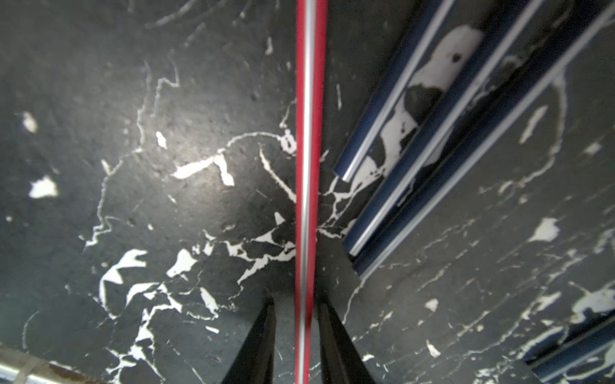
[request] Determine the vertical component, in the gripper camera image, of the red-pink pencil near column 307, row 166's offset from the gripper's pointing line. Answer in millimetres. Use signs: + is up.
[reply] 66
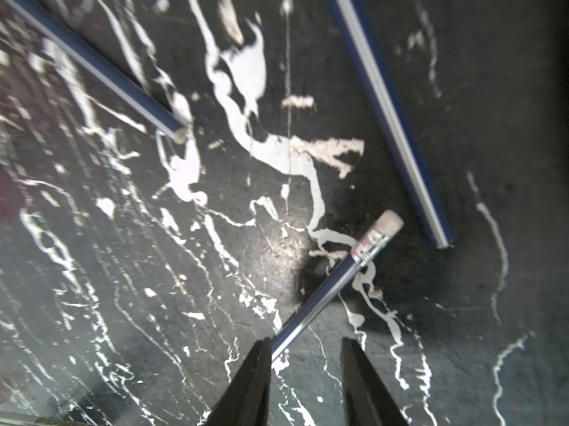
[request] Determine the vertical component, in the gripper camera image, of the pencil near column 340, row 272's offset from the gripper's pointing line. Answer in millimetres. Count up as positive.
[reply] 27
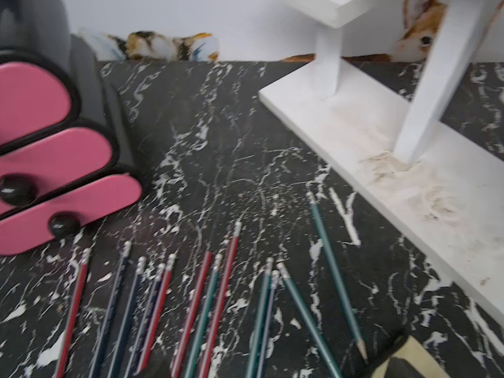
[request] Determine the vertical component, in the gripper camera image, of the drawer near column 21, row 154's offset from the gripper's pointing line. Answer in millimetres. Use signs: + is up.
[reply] 35
